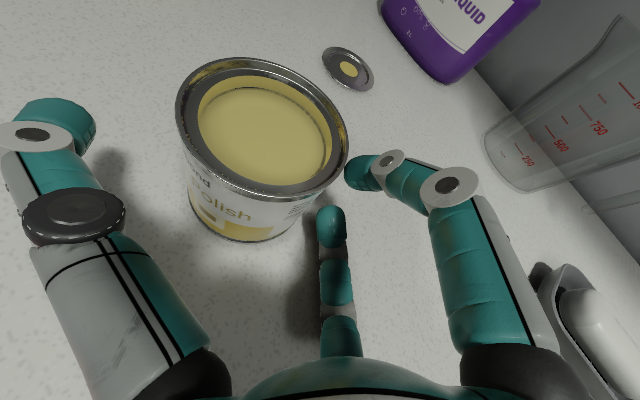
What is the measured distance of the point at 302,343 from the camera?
137mm

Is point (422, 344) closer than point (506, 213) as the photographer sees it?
Yes

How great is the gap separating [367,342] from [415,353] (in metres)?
0.038

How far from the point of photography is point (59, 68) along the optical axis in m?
0.146

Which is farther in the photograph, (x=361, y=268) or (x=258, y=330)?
(x=361, y=268)

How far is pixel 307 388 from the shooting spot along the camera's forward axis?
2.6cm

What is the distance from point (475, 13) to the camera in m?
0.269

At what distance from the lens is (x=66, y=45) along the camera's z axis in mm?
153

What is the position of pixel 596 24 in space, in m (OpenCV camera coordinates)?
(0.357, -0.227, 0.308)

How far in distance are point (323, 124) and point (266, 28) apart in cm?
18.4

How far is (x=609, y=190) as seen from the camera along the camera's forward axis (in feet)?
1.166

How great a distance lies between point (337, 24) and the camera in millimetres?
297

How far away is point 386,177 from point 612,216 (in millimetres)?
493

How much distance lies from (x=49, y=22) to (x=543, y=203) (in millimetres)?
516

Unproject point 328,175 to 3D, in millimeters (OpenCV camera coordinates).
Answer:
(4, -11, 108)

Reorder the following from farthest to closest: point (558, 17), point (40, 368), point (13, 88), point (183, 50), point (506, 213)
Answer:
point (558, 17) > point (506, 213) > point (183, 50) > point (13, 88) > point (40, 368)

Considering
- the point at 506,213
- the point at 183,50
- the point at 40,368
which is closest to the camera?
the point at 40,368

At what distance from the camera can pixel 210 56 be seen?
19.6 centimetres

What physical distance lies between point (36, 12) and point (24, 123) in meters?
0.159

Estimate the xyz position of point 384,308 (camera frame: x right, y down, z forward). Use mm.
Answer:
(45, 75, 166)

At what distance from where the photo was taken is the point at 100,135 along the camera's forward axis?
0.139 metres

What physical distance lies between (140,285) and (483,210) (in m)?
0.085

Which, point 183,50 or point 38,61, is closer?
point 38,61
